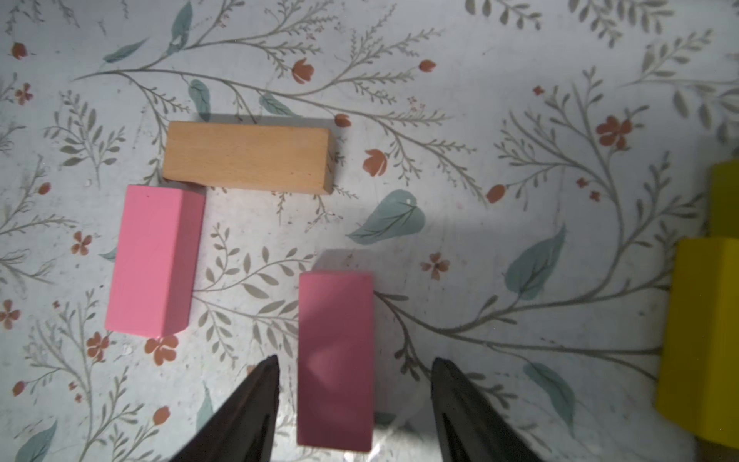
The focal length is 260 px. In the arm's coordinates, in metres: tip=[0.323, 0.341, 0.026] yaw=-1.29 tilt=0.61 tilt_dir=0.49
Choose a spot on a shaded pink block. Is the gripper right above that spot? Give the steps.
Shaded pink block: pixel (335, 320)
Spot straight below the gripper: (359, 374)
Offset right in the image ≈ -0.008 m
Offset up in the image ≈ 0.019 m
Image right, in the arm's axes = (cos(yaw), sin(yaw)) = (cos(-1.29), sin(-1.29)) = (0.277, -0.961)
Image up, in the arm's axes = (-sin(yaw), cos(yaw)) = (0.961, 0.277)
Move = offset right · image right + offset up · image up = -0.008 · (0.277, -0.961) + 0.019 · (0.961, 0.277) = (0.016, 0.013) m
New position = tip + move = (0.323, 0.341) + (0.016, 0.013) = (0.339, 0.354) m
Distance to move = √(0.016² + 0.013²) = 0.021 m
Lined up (within 0.02 m)? 0.021 ≥ 0.02, so no
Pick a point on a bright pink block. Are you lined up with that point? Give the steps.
Bright pink block: pixel (154, 259)
Spot straight below the gripper: (359, 374)
Offset right in the image ≈ -0.089 m
Offset up in the image ≈ 0.038 m
Image right, in the arm's axes = (cos(yaw), sin(yaw)) = (cos(-1.29), sin(-1.29)) = (0.277, -0.961)
Image up, in the arm's axes = (-sin(yaw), cos(yaw)) = (0.961, 0.277)
Move = offset right · image right + offset up · image up = -0.089 · (0.277, -0.961) + 0.038 · (0.961, 0.277) = (0.012, 0.096) m
New position = tip + move = (0.323, 0.341) + (0.012, 0.096) = (0.335, 0.437) m
Distance to move = √(0.012² + 0.096²) = 0.097 m
Lined up (within 0.02 m)? 0.097 ≥ 0.02, so no
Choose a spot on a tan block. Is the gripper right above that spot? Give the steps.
Tan block: pixel (246, 158)
Spot straight below the gripper: (359, 374)
Offset right in the image ≈ -0.049 m
Offset up in the image ≈ 0.079 m
Image right, in the arm's axes = (cos(yaw), sin(yaw)) = (cos(-1.29), sin(-1.29)) = (0.277, -0.961)
Image up, in the arm's axes = (-sin(yaw), cos(yaw)) = (0.961, 0.277)
Move = offset right · image right + offset up · image up = -0.049 · (0.277, -0.961) + 0.079 · (0.961, 0.277) = (0.062, 0.069) m
New position = tip + move = (0.323, 0.341) + (0.062, 0.069) = (0.385, 0.410) m
Distance to move = √(0.062² + 0.069²) = 0.093 m
Lined up (within 0.02 m)? 0.093 ≥ 0.02, so no
